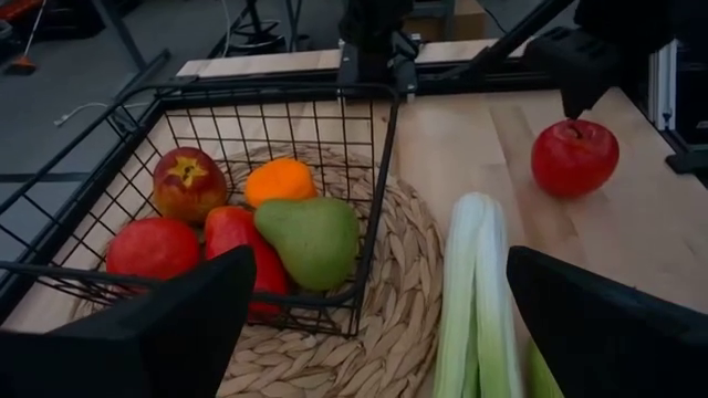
quick check: point (x=517, y=55) or the red apple at (x=574, y=132) closer to cam? -> red apple at (x=574, y=132)
Which one's nearer, point (x=648, y=376) or point (x=487, y=370)? -> point (x=648, y=376)
The green pear at (x=312, y=237) or point (x=149, y=42): which one is farther away from the camera? -> point (x=149, y=42)
Estimate the true distance between the red apple at (x=574, y=132) and point (x=396, y=249). In cm, please. Digits only. -> 21.6
Is point (x=396, y=249) less than 20 cm out from the lens? True or false? -> false
